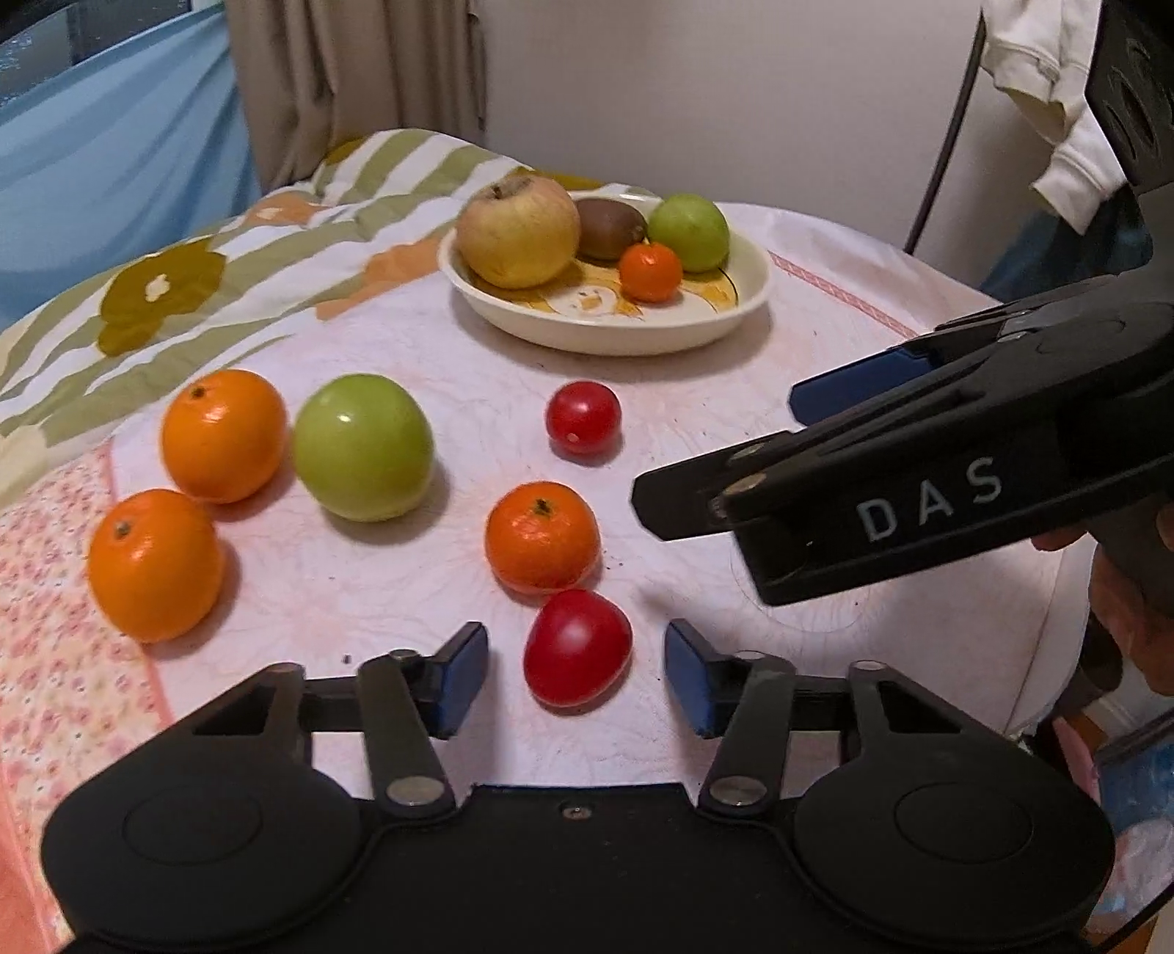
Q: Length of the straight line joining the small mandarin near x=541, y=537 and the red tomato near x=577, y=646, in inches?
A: 1.4 inches
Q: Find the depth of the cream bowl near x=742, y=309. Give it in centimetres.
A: 24.9 centimetres
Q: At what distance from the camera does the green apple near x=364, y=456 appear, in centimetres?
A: 17.2 centimetres
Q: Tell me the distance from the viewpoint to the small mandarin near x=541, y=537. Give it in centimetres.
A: 16.8 centimetres
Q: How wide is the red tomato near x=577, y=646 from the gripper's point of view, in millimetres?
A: 31 millimetres
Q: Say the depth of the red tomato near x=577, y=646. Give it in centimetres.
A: 15.1 centimetres
